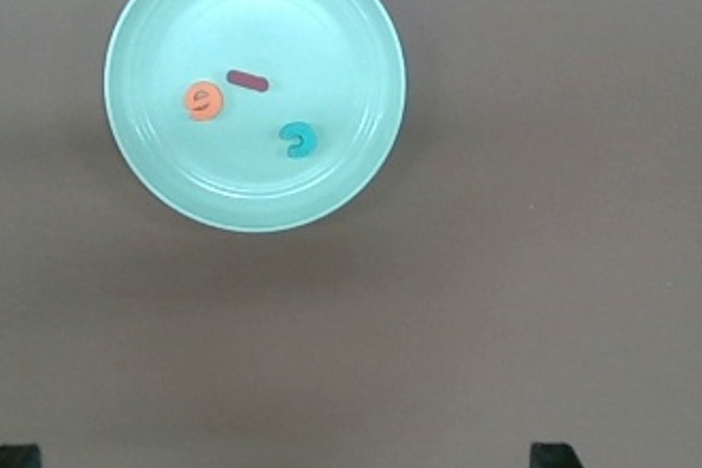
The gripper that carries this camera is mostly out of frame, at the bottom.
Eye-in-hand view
With respect to the gripper, is the round pale mint-green plate at (164, 9) located on the left or on the right?
A: left
B: right
A: left
End effector frame, image vertical: up or down toward the round pale mint-green plate at (164, 9)?
A: up
B: down
A: up
Would moving the gripper 70 centimeters in its pointing direction leave it still before the round pale mint-green plate at (164, 9)?
A: No
B: Yes
A: No
